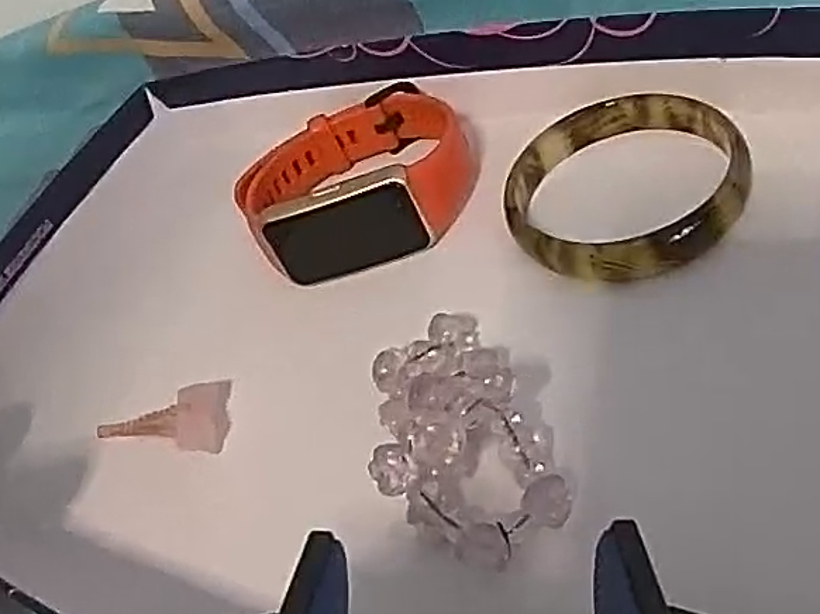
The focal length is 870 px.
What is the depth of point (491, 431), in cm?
17.6
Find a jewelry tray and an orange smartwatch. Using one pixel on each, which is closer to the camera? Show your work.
Jewelry tray: at (815, 414), depth ≈ 15.4 cm
Orange smartwatch: at (321, 230), depth ≈ 21.7 cm
Compare the depths: 15.4 < 21.7
Closer: jewelry tray
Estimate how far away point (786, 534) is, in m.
0.14
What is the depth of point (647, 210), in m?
0.20
